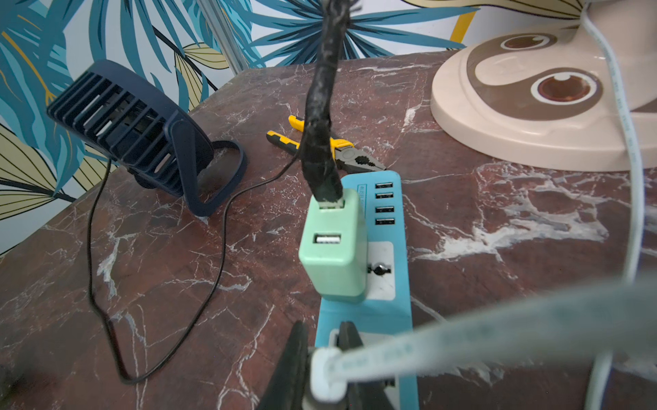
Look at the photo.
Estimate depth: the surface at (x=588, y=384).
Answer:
10.6 cm.
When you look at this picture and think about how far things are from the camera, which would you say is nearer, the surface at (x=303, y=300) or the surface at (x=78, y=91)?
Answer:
The surface at (x=303, y=300).
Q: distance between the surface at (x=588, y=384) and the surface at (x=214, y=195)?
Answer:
32.2 cm.
